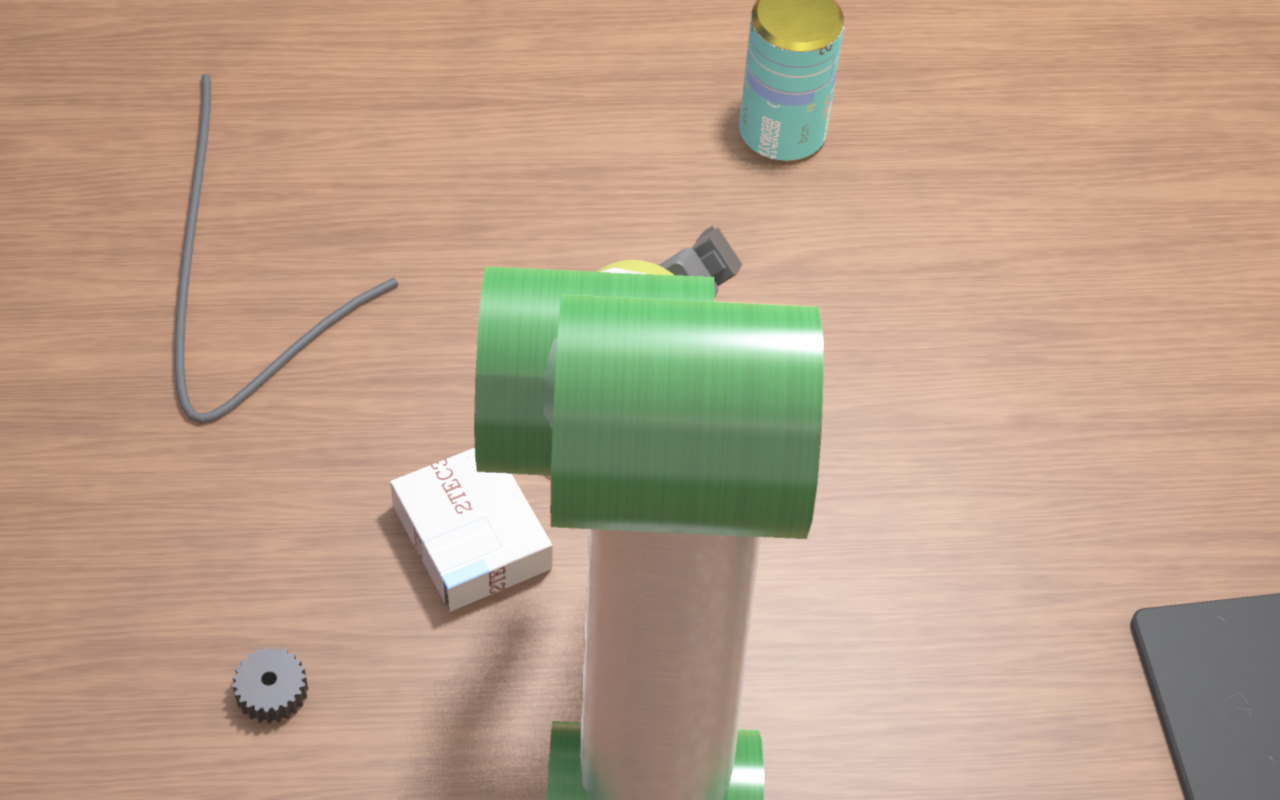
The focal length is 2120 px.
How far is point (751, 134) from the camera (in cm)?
156.5
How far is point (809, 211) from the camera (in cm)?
154.9
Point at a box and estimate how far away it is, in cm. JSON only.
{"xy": [470, 529], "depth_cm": 134.2}
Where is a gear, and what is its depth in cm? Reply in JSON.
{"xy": [274, 695], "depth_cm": 128.4}
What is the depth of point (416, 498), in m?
1.354
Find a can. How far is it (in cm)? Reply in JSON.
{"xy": [790, 76], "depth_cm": 149.9}
